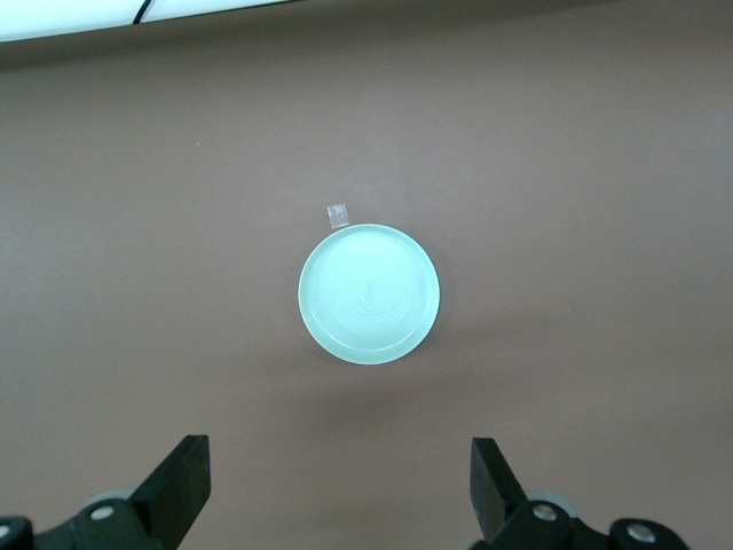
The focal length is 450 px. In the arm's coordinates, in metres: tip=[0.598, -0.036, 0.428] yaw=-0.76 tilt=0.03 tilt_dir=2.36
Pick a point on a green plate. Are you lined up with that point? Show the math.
Green plate: pixel (368, 289)
Spot straight below the gripper: (373, 298)
Offset right in the picture ≈ -0.007 m
Offset up in the picture ≈ 0.013 m
Picture right, in the arm's axes = (cos(yaw), sin(yaw)) = (cos(-0.76), sin(-0.76)) = (0.725, -0.689)
Picture up, in the arm's axes = (-sin(yaw), cos(yaw)) = (0.689, 0.725)
Move = offset right × picture right + offset up × picture up = -0.007 × (0.725, -0.689) + 0.013 × (0.689, 0.725) = (0.004, 0.014) m
New position = tip + move = (0.598, -0.036) + (0.004, 0.014) = (0.602, -0.022) m
Distance to move = √(0.004² + 0.014²) = 0.015 m
Lined up (within 0.02 m)? 0.015 < 0.02, so yes
